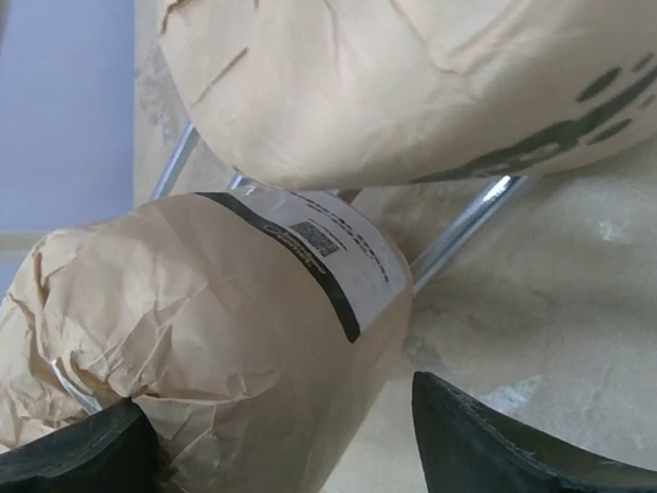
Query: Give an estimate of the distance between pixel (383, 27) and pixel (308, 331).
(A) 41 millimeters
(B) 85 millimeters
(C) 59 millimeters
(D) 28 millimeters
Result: (C) 59 millimeters
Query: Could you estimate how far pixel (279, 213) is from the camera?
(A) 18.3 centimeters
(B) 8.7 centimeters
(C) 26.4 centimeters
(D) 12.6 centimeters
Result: (D) 12.6 centimeters
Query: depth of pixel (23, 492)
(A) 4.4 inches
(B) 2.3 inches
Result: (B) 2.3 inches
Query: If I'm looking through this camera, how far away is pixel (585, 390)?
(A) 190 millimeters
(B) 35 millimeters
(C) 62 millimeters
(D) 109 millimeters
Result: (A) 190 millimeters
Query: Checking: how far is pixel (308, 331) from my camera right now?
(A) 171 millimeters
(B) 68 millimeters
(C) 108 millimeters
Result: (C) 108 millimeters
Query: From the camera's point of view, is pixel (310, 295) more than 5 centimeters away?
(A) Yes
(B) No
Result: (A) Yes
